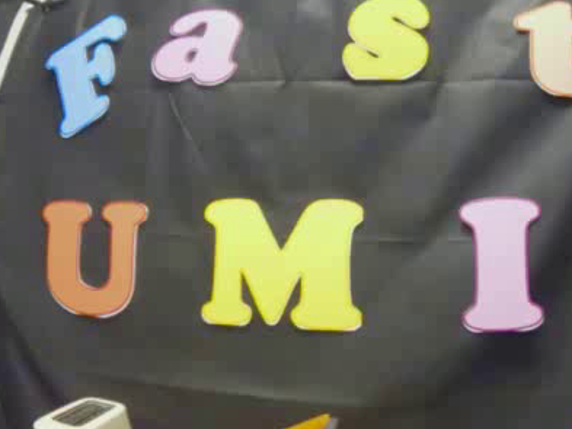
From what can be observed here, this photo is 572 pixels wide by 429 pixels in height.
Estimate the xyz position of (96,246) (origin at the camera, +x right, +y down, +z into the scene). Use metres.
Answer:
(-0.473, 0.076, 1.080)

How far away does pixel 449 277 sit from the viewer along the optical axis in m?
0.880

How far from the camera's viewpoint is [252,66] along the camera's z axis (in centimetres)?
110.6

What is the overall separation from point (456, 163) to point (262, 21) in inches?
25.63

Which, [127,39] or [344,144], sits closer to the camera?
[344,144]

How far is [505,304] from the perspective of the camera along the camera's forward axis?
83.1 cm

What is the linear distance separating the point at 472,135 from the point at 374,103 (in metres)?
0.233

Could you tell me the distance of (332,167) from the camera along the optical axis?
3.324ft

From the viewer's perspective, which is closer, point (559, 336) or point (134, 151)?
point (559, 336)

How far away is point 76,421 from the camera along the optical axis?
774 millimetres

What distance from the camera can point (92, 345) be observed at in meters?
1.053

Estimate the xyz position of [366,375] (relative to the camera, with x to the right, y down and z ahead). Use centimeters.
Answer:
(14.8, 37.4, 89.7)

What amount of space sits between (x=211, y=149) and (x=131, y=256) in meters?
0.332

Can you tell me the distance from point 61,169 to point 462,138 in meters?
1.001

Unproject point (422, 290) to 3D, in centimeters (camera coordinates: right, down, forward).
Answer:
(27.0, 17.3, 89.2)

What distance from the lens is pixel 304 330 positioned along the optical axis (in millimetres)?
951

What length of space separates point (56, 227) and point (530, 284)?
113.6 cm

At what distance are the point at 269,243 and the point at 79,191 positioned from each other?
536mm

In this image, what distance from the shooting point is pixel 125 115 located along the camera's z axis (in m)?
1.124

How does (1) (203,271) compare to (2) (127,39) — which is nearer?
(1) (203,271)

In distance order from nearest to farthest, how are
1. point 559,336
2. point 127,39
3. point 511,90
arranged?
point 559,336 → point 511,90 → point 127,39

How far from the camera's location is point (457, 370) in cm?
84.1

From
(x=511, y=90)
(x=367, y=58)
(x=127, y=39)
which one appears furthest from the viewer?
(x=127, y=39)
